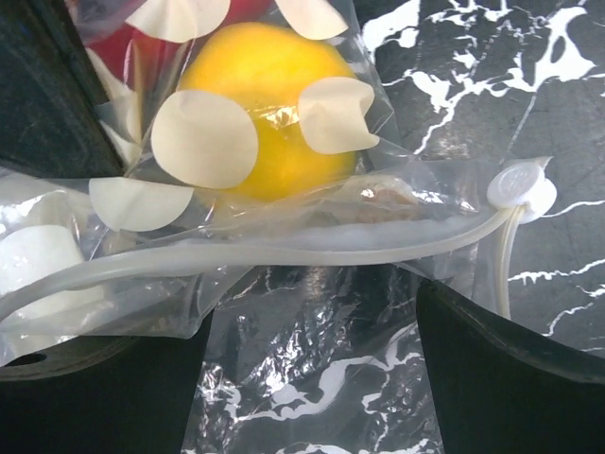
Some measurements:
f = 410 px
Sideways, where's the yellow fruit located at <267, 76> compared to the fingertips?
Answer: Left by 0.5 in.
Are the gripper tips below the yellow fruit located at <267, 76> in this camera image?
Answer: Yes.
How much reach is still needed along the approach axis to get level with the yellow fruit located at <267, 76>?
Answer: 1.0 in.
